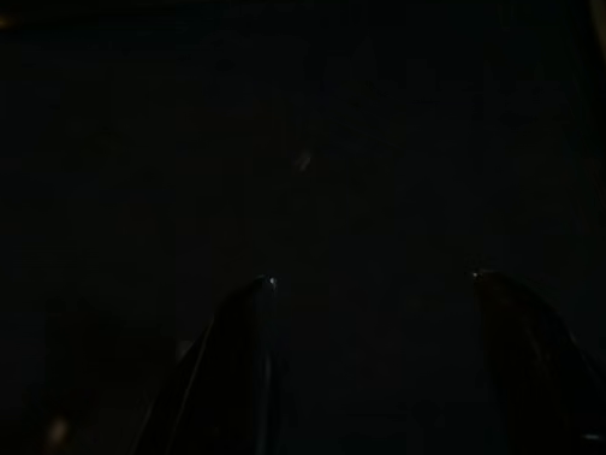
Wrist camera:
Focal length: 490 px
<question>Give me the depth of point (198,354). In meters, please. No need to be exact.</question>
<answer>about 0.08 meters</answer>
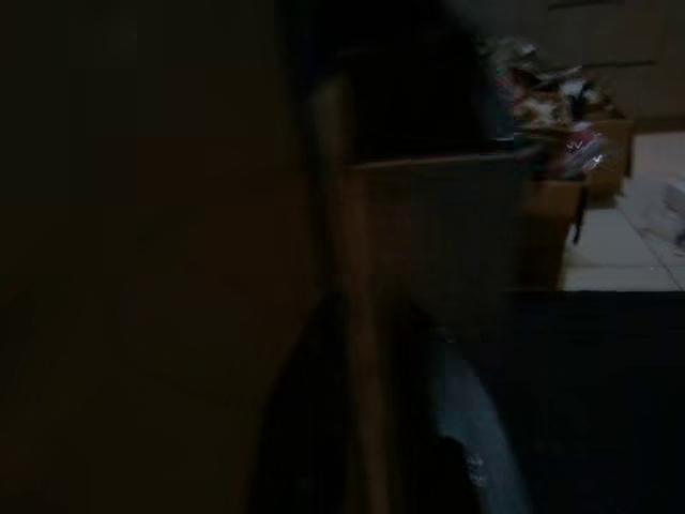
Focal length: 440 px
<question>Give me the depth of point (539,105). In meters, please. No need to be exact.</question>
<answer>about 1.15 meters</answer>
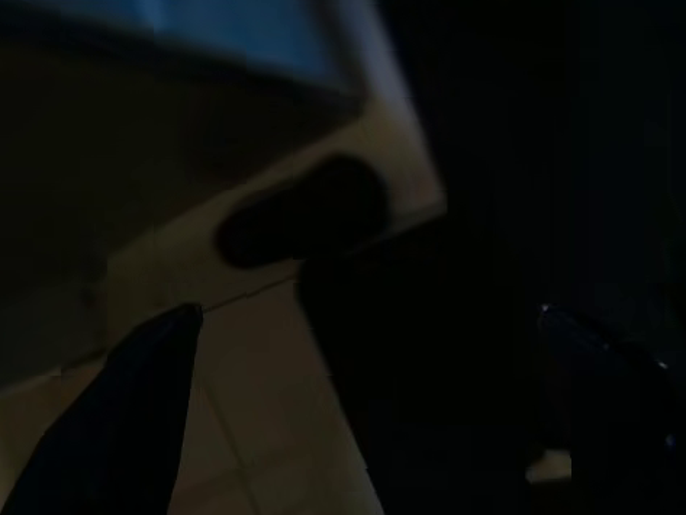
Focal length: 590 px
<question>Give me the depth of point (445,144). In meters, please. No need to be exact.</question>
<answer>about 0.59 meters</answer>
